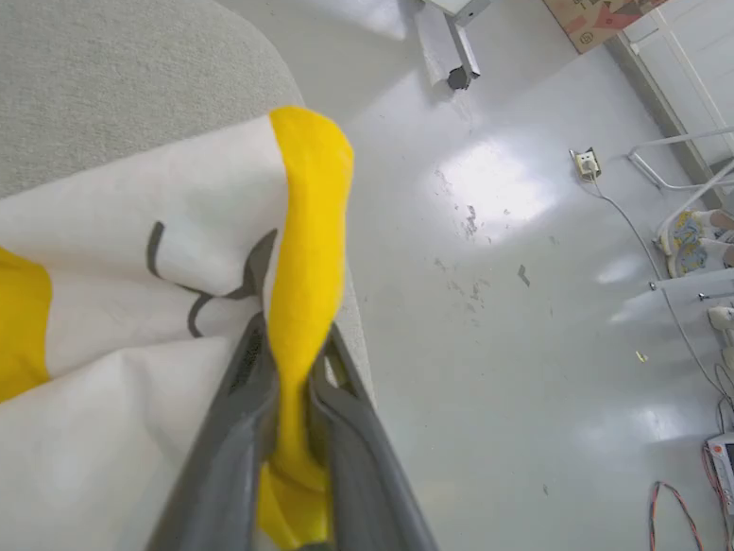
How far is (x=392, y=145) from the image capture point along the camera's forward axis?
3.627 feet

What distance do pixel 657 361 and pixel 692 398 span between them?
0.254 metres

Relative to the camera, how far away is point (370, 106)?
1090 millimetres

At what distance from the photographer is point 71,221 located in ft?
0.291

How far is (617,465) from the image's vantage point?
1330mm

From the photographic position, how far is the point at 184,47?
0.266m

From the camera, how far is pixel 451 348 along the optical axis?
102.7 centimetres

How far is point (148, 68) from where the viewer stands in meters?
0.241

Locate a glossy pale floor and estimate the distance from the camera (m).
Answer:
[518, 321], 1.233 m

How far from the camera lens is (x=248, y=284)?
0.322 feet

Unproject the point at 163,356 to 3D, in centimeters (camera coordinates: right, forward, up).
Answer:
(-4.0, 8.8, -1.7)

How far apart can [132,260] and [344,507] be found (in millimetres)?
64

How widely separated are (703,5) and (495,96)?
1.891 m

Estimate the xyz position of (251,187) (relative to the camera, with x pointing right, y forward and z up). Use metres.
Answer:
(-0.021, 0.086, 0.016)

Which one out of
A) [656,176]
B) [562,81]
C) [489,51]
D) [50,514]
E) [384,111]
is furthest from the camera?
[656,176]

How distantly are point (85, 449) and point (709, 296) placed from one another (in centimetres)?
265.6

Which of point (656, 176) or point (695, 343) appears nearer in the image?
point (695, 343)

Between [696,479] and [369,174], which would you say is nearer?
[369,174]
